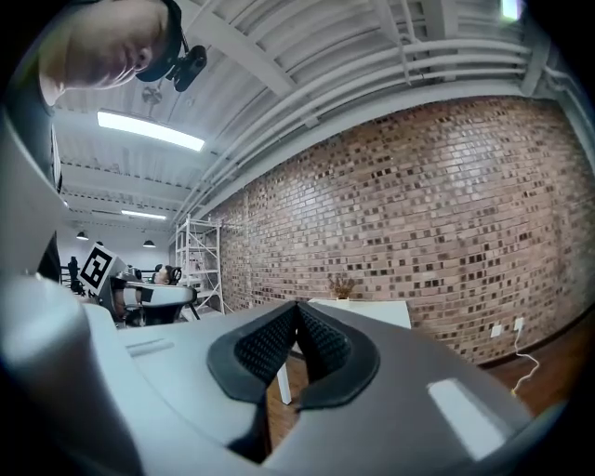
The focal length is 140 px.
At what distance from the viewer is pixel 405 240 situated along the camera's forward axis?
882 mm

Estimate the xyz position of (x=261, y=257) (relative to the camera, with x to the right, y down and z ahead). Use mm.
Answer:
(-469, 275, 1727)

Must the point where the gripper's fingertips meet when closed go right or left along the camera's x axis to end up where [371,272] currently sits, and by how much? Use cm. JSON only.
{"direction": "right", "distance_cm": 57.3}

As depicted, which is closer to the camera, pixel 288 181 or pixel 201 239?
pixel 288 181

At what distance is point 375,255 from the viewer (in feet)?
3.299

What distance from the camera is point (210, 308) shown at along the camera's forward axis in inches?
98.68

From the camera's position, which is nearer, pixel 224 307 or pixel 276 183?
pixel 276 183

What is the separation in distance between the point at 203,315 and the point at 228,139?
3046 mm

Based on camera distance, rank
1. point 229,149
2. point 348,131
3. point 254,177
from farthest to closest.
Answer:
point 254,177
point 229,149
point 348,131

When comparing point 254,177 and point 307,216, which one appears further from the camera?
point 254,177

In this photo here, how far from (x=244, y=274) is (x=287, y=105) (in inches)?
83.15

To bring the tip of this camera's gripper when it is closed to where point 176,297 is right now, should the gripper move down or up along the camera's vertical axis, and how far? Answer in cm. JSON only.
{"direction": "down", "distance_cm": 3.6}

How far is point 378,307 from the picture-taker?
0.848 metres

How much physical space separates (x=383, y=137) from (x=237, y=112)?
66.95 inches

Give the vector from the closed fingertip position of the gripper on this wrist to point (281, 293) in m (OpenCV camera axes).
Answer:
(-0.192, 0.600, 1.399)

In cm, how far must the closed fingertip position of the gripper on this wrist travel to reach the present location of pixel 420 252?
112.4

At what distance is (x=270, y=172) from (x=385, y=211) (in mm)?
1481

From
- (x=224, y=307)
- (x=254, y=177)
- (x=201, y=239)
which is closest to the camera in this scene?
(x=254, y=177)

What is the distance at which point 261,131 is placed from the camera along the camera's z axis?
4.966ft

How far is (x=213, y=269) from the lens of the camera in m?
2.509

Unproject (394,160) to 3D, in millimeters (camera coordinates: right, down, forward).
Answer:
(784, -614, 942)

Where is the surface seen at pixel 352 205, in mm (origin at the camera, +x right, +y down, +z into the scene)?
(457, -249, 1136)

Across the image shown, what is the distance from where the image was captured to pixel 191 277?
2.596 metres

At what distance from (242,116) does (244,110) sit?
119 millimetres

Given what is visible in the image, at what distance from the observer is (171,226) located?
3896mm

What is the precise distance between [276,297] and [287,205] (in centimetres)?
105.2

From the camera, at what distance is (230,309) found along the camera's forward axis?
2132 mm
